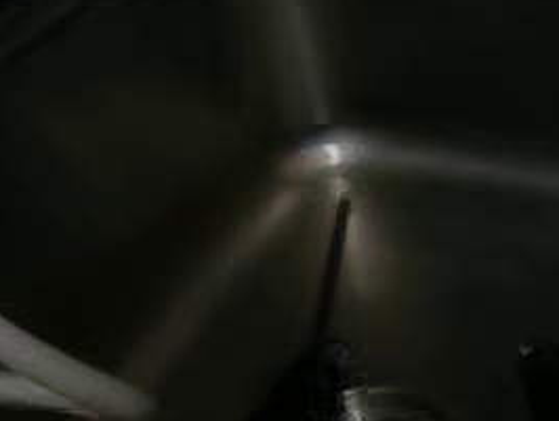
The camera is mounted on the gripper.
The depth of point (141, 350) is 19.5 in.
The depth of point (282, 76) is 21.6 in.
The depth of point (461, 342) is 18.7 in.
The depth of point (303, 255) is 21.5 in.
